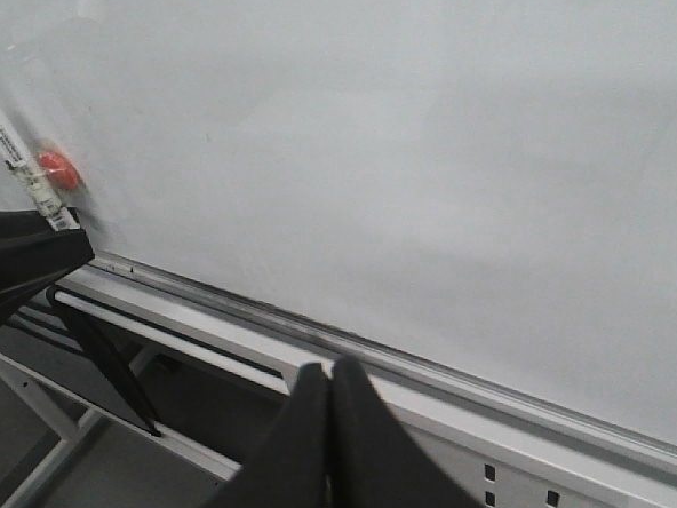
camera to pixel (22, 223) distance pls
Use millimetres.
363 mm
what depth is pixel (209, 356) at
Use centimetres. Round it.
47 cm
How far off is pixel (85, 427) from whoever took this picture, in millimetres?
1261 mm
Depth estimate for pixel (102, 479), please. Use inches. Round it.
49 in
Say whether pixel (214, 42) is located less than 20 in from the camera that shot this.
yes
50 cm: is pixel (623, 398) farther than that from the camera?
no
